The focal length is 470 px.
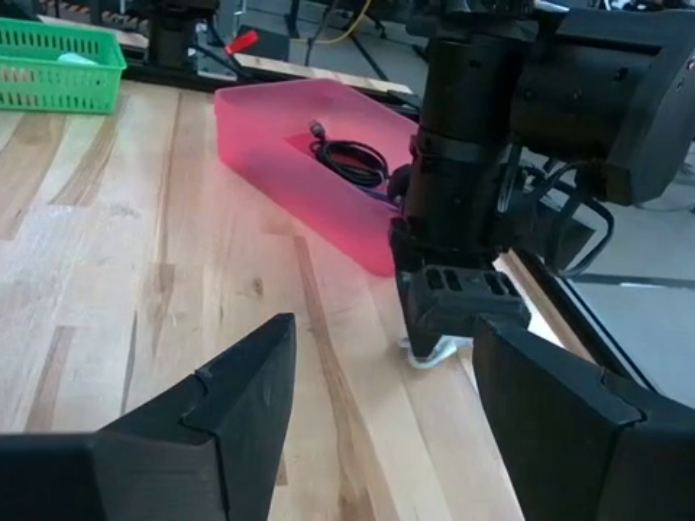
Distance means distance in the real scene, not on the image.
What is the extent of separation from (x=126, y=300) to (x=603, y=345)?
375 mm

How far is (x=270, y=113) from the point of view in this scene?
1.610 ft

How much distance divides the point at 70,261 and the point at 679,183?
3664mm

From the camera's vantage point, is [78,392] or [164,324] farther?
[164,324]

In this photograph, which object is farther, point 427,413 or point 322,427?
point 427,413

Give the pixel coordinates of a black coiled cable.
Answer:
(355, 157)

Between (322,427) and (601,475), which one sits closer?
(601,475)

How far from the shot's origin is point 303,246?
0.415m

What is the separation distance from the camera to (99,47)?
536 millimetres

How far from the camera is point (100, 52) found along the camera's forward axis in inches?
21.19

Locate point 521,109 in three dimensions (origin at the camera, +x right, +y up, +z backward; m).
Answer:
(0.080, 0.069, -0.213)

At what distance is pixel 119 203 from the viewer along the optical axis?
15.60 inches

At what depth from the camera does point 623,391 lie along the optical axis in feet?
0.222

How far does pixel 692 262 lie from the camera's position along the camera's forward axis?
2543 millimetres

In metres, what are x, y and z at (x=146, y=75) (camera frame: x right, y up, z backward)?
(-0.252, 0.232, -0.587)

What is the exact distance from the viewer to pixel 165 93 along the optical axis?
1.918ft

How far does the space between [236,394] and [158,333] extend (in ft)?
0.860

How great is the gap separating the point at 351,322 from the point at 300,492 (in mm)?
136
